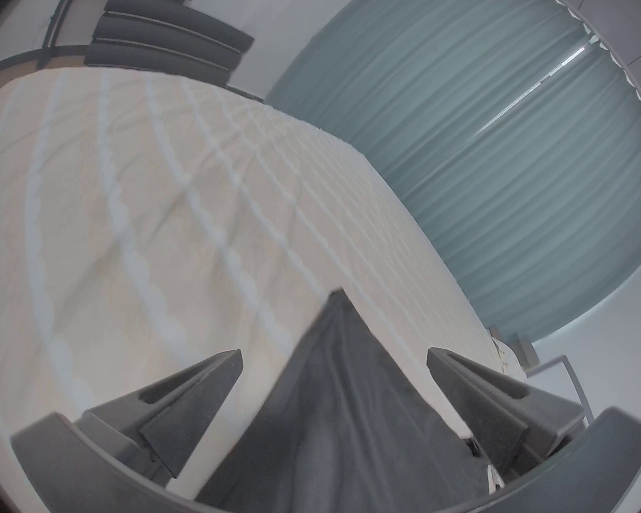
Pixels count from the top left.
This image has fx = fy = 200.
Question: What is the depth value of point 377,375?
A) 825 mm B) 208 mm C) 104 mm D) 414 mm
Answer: B) 208 mm

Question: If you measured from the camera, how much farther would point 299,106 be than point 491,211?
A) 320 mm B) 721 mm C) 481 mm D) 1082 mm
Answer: C) 481 mm

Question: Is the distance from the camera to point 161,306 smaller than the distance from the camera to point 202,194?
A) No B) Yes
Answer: B) Yes

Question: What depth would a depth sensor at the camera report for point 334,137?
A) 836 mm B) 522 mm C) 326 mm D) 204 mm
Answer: A) 836 mm

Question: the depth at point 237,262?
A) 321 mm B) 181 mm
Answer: B) 181 mm

